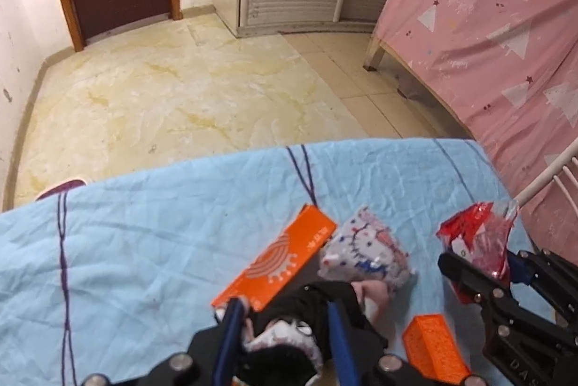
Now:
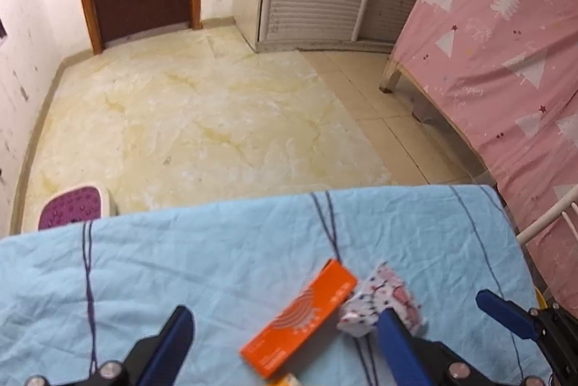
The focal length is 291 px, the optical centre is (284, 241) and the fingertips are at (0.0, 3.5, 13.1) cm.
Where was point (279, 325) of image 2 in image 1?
[253, 273]
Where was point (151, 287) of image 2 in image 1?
[122, 248]
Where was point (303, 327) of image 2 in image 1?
[279, 275]
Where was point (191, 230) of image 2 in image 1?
[163, 188]
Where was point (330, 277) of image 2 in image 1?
[307, 222]
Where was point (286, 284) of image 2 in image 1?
[261, 235]
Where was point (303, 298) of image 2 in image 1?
[278, 244]
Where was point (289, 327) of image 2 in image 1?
[264, 276]
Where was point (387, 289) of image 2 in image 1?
[369, 231]
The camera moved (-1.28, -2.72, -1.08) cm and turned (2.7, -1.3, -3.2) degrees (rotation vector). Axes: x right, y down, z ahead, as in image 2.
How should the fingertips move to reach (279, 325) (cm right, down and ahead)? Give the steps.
Match in image 1: (253, 273)
Lens distortion: small
With the camera's turn undone = (253, 273) rotated by (-2.7, 1.3, 3.2) degrees = (257, 285)
Parallax in y = 285 - 325 = -40 px
Pixels from centre = 285 - 241 = 44 px
Depth = (focal length * move down - pixels from centre * move ahead) / parallax = (291 * (-2.72) - 44 * (-1.08)) / (-40) = (-791.52 - (-47.52)) / (-40) = -744 / (-40) = 18.6 cm
Right of the camera = (x - centre x) * depth / focal length = (279 - 284) * 18.6 / 291 = -0.3 cm
Down from the camera = (y - centre y) * depth / focal length = (325 - 241) * 18.6 / 291 = 5.4 cm
From the fingertips = (right, down, depth) - fingertips = (-0.3, 5.4, 18.6) - (0.0, 3.5, 13.1) = (-0.3, 1.9, 5.5) cm
Would closing now pinch that exact spot? no
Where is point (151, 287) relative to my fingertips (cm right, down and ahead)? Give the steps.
Match in image 1: (122, 248)
Lens distortion: too large to triangulate
Estimated depth ~ 19.8 cm
Right of the camera ~ -10.0 cm
Down from the camera ~ 3.4 cm
From the fingertips = (right, down, depth) - fingertips = (-10.0, 3.4, 19.8) - (0.0, 3.5, 13.1) = (-10.0, -0.1, 6.7) cm
Would closing now pinch that exact spot? no
